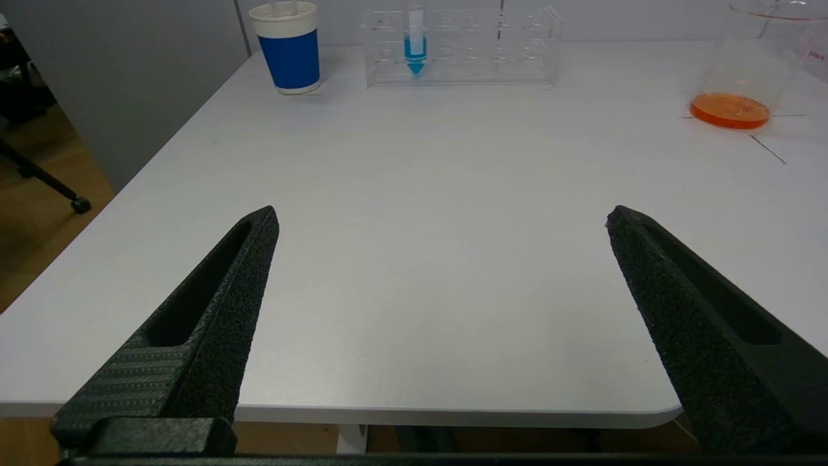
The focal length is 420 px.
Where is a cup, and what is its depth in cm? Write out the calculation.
Pixel: (286, 33)
Edges: (262, 50), (318, 46)
Apparent size = √((318 - 262)² + (50 - 46)²) = 56 px
True size ≈ 6.7 cm
Depth = focal length · true size / apparent size = 420 · 6.7 / 56 = 50.2 cm
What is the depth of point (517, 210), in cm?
33.7
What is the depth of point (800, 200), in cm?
33.6
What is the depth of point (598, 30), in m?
0.656
